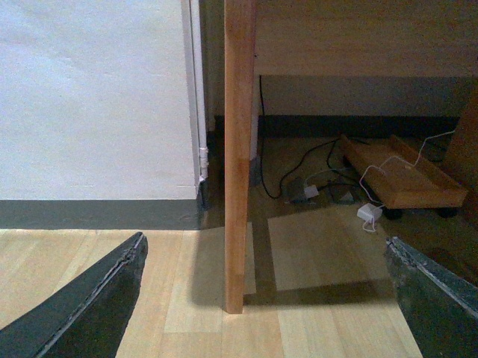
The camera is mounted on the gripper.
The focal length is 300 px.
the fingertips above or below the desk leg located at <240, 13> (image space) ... below
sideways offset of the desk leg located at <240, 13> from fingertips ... 0.7 centimetres to the left
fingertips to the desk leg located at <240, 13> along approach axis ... 32.9 centimetres
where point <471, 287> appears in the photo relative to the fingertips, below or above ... below
